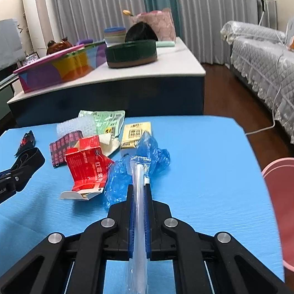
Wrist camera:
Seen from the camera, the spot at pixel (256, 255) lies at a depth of 13.7 centimetres.
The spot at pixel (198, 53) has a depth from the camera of 183.4 centimetres.
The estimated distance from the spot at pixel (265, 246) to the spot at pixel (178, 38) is 131.8 centimetres.
